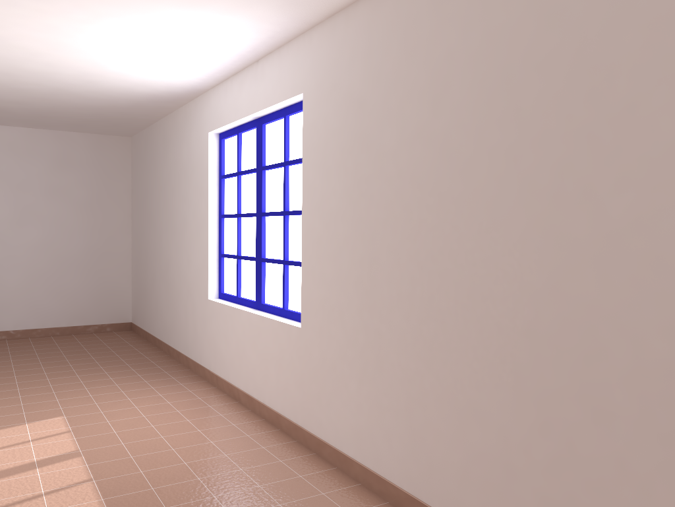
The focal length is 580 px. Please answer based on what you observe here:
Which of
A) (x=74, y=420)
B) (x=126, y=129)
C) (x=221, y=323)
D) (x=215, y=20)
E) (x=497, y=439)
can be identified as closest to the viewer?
(x=497, y=439)

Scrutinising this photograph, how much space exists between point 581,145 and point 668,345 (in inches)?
26.7

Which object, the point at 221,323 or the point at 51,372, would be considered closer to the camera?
the point at 221,323

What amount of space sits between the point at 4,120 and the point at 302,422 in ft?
16.9

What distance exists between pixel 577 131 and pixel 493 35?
22.3 inches

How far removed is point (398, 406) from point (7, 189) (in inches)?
237

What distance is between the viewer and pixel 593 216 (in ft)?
6.17

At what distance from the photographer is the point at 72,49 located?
12.8 ft

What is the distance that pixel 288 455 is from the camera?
11.1ft

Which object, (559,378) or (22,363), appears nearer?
(559,378)

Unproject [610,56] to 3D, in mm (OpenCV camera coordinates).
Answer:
(852, -614, 1823)

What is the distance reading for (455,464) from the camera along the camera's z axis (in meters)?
2.44

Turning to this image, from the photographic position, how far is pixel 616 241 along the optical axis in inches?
71.3

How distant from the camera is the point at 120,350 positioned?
6.33 meters

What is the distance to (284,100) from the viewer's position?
377cm

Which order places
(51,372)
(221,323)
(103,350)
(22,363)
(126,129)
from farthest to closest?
(126,129)
(103,350)
(22,363)
(51,372)
(221,323)

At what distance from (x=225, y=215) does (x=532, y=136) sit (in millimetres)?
3322

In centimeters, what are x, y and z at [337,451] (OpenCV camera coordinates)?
(0, 109, 322)

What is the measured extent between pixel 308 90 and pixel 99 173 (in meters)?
4.81

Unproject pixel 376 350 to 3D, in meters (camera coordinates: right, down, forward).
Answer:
(0.19, 0.48, 2.92)

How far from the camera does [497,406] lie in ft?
7.34

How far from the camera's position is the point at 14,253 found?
6915 mm

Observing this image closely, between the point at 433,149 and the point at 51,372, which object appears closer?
the point at 433,149
